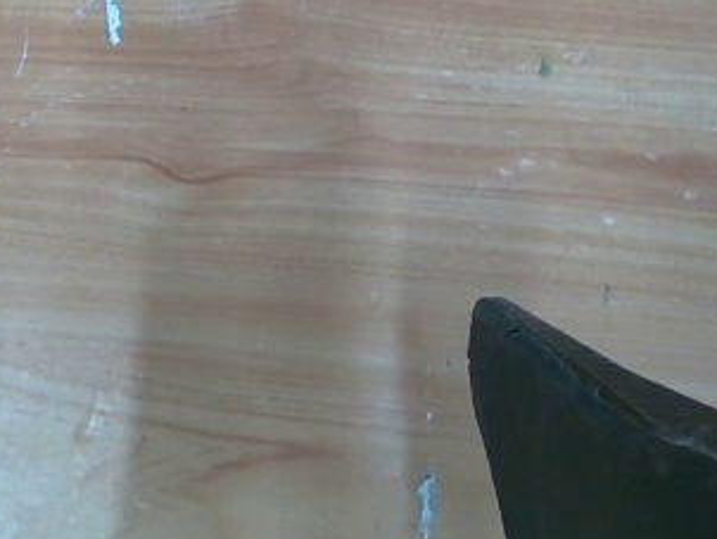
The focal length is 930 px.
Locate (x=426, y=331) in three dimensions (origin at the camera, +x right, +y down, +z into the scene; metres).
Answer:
(0.015, 0.014, 0.214)

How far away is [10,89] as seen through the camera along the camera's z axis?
0.22 meters

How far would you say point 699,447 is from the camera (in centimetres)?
9.3

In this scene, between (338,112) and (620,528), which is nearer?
(620,528)

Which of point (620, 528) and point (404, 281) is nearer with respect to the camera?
point (620, 528)

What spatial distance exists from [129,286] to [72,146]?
38mm

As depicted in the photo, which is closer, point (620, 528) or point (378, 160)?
point (620, 528)

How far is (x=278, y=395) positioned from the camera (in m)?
0.21

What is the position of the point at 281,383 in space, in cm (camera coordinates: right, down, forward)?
(-1.8, 2.6, 21.2)

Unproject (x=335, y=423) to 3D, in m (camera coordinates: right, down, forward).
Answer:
(-0.006, 0.034, 0.211)

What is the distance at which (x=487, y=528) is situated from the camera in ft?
0.69

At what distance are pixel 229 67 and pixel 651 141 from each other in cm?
10.0

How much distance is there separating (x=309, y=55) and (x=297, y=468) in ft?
0.32

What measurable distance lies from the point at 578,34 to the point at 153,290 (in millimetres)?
118

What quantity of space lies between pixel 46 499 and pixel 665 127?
0.544 feet

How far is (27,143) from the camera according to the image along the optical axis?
21.8cm

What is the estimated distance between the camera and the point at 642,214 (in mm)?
219

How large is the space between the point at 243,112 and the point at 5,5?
0.07 m

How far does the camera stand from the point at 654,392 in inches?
4.36

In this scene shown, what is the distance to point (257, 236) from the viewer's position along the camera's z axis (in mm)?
216

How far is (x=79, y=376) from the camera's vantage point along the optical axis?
0.21 m
